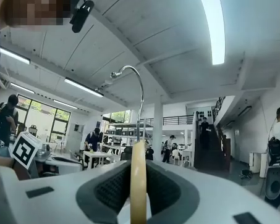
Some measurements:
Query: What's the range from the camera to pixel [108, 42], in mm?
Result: 1387 mm.
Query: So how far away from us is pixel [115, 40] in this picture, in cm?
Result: 120.1 cm.
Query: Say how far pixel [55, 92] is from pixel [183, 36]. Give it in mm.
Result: 4604 mm.
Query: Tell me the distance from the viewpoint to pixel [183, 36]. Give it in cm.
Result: 114.8 cm.
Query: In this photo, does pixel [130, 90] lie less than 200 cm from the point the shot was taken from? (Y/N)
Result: N.
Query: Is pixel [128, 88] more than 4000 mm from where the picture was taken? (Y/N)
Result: N.
